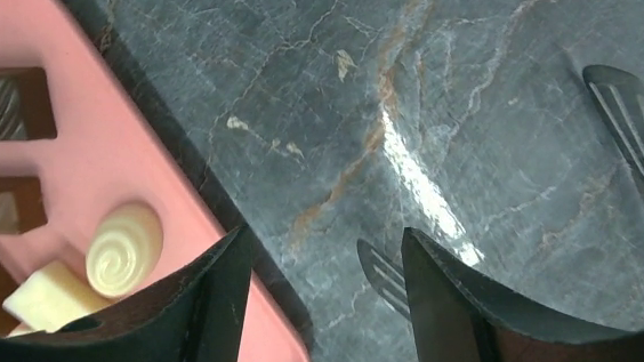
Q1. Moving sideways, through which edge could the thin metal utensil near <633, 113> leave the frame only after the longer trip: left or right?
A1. left

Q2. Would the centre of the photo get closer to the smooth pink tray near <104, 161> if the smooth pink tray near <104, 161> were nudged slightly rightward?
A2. yes

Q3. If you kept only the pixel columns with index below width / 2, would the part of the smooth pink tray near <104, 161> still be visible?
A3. yes

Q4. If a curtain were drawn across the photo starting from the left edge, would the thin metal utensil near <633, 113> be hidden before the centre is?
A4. no

